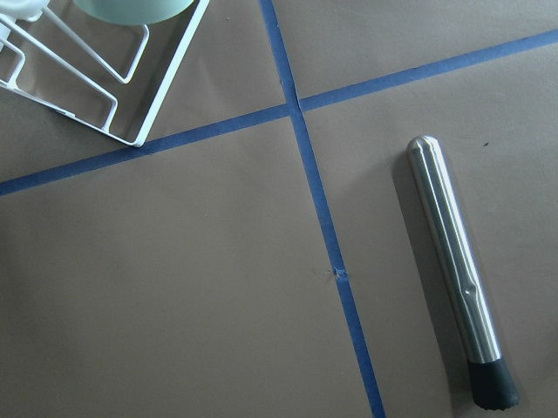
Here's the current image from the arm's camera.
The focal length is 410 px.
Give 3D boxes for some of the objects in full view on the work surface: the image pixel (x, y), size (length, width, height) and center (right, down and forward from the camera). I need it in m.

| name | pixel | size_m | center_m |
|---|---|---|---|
| metal cocktail muddler | [493, 386] | [0.204, 0.027, 0.025] | [0.132, 0.046, 0.303] |

